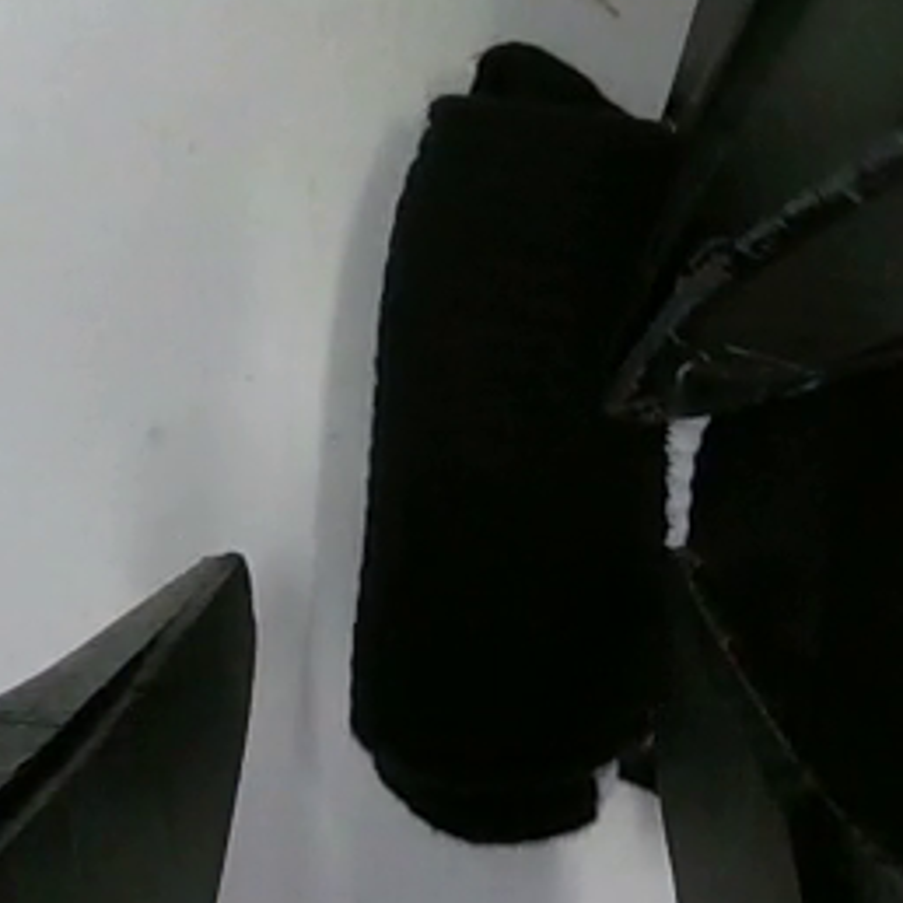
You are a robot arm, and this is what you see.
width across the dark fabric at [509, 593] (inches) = 1.3
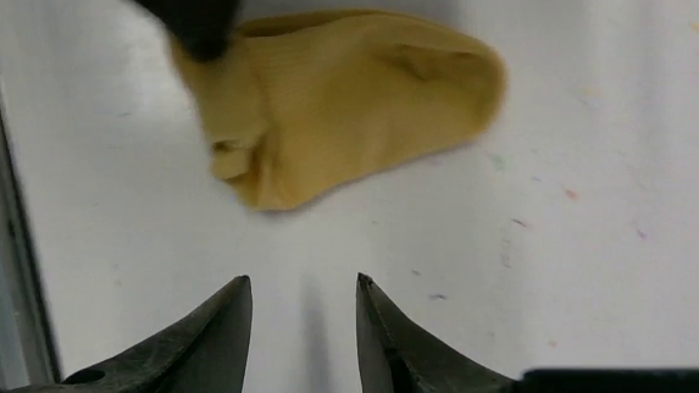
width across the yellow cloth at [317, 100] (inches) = 2.7
